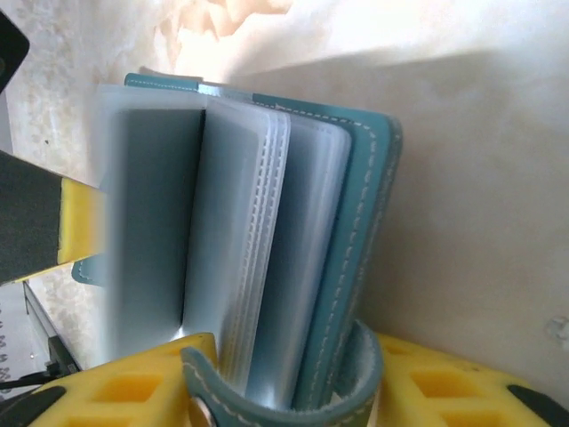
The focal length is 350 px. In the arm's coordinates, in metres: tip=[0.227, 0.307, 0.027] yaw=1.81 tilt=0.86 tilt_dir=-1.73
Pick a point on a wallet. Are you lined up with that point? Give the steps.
Wallet: pixel (245, 205)
Spot straight below the gripper: (286, 349)
Error right in the picture ≈ -0.002 m
Error up in the picture ≈ 0.040 m
Picture right, in the arm's axes = (cos(yaw), sin(yaw)) = (cos(1.81), sin(1.81)) = (-0.237, 0.972)
Picture up, in the arm's axes = (-sin(yaw), cos(yaw)) = (-0.972, -0.237)
Move = error right × picture right + error up × picture up = -0.002 × (-0.237, 0.972) + 0.040 × (-0.972, -0.237) = (-0.038, -0.011) m
Target = tip + move = (0.227, 0.307) + (-0.038, -0.011) = (0.189, 0.296) m
Distance to move = √((-0.038)² + (-0.011)²) = 0.040 m
Lined up (within 0.02 m)? 0.040 ≥ 0.02, so no
